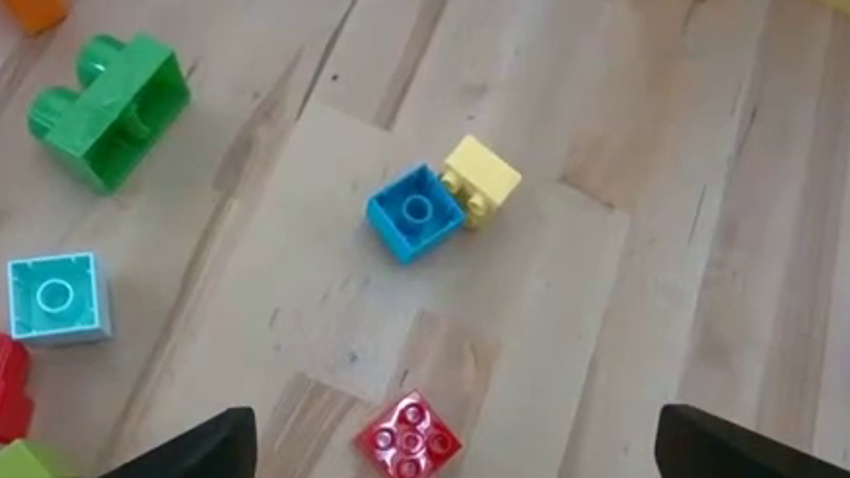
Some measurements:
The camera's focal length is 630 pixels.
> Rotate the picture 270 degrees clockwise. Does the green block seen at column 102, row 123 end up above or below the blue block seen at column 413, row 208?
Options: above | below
below
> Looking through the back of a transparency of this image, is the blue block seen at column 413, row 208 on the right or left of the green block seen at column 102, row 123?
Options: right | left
left
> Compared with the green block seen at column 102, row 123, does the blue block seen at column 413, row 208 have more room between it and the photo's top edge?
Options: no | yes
yes
